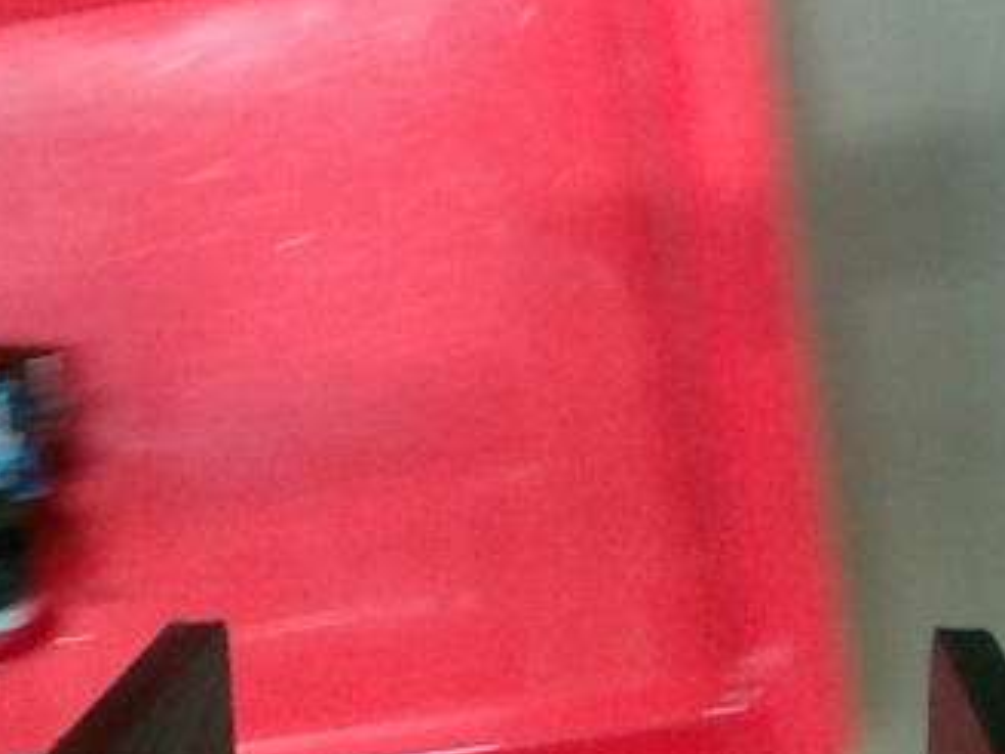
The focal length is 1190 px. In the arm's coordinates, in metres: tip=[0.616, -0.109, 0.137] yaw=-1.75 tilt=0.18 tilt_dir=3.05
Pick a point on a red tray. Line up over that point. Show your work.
Red tray: at (372, 157)
Going straight down, the gripper lands at: (605, 354)
Gap right in the image ≈ -0.054 m
Gap up in the image ≈ 0.051 m
Image right, in the arm's axes = (cos(yaw), sin(yaw)) = (cos(-1.75), sin(-1.75)) = (-0.178, -0.984)
Image up, in the arm's axes = (-sin(yaw), cos(yaw)) = (0.984, -0.178)
Move = gap right * image right + gap up * image up = -0.054 * (-0.178, -0.984) + 0.051 * (0.984, -0.178) = (0.060, 0.044) m
New position = tip + move = (0.616, -0.109) + (0.060, 0.044) = (0.676, -0.065) m
Distance to move = sqrt(0.060^2 + 0.044^2) = 0.074 m
Lined up before moving (within 0.02 m)? 0.074 >= 0.02, so no
